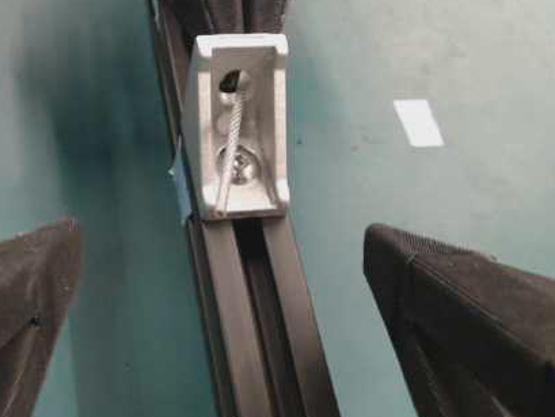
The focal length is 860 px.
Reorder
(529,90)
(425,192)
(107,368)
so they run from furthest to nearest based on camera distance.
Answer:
(529,90), (425,192), (107,368)

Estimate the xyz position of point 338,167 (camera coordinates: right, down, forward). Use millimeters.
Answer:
(17, -12, 246)

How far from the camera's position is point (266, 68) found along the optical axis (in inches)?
7.10

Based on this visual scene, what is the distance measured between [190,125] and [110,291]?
49mm

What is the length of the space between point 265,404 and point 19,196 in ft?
0.310

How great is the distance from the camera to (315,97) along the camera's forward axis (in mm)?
260

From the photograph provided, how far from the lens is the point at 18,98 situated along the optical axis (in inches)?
9.29

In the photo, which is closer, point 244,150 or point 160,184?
point 244,150

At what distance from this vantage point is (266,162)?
0.186 metres

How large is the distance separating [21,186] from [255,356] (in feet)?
0.292

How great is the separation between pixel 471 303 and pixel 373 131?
0.147m

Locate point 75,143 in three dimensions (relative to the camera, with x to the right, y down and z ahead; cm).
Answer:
(-5.5, -1.8, 23.1)

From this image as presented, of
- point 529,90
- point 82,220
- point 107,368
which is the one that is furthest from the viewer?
point 529,90

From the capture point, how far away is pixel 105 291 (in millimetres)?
208

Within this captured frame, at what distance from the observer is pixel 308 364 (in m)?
0.165

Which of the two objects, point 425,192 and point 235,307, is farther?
point 425,192

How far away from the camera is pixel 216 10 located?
187 mm

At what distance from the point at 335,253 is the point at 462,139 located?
0.060 meters

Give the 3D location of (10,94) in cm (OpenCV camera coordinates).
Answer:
(-7.5, -3.2, 23.6)

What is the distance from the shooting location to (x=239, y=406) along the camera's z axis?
0.522 feet

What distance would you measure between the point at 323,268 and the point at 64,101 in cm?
8.6

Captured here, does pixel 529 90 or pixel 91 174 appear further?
pixel 529 90

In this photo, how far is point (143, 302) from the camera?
20.8 cm
